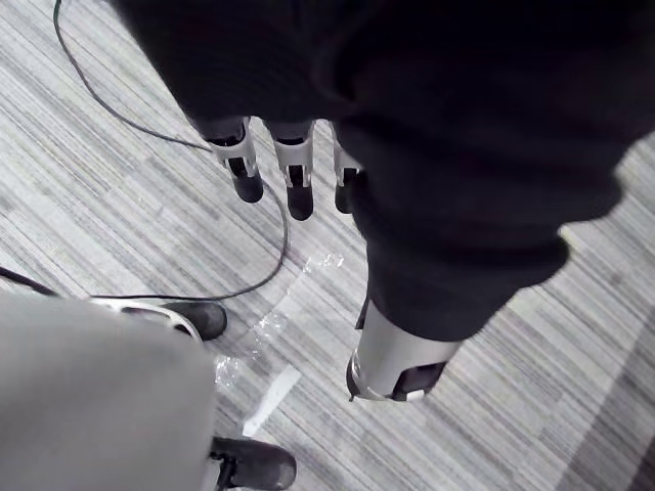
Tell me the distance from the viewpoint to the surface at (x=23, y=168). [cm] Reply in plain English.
That's 59.7 cm.
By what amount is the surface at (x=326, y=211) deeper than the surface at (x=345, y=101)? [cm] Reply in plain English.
Close to 59.1 cm.
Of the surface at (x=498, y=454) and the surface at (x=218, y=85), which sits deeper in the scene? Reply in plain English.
It would be the surface at (x=498, y=454).
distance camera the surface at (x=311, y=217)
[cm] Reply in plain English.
Somewhere near 64.7 cm.
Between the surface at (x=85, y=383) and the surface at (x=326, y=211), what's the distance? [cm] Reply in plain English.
That's roughly 52.1 cm.
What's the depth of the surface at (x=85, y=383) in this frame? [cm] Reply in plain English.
About 17.6 cm.
